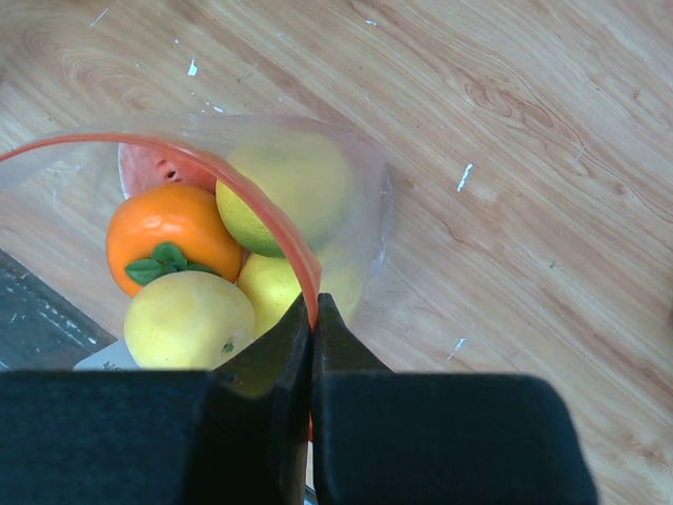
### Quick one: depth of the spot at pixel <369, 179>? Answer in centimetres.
33.2 centimetres

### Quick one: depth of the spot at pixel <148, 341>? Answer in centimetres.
19.7 centimetres

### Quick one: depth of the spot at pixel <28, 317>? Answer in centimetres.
35.0 centimetres

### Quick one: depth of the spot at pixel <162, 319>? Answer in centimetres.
20.1 centimetres

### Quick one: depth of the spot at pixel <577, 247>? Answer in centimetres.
35.1 centimetres

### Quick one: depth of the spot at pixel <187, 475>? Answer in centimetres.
3.0 centimetres

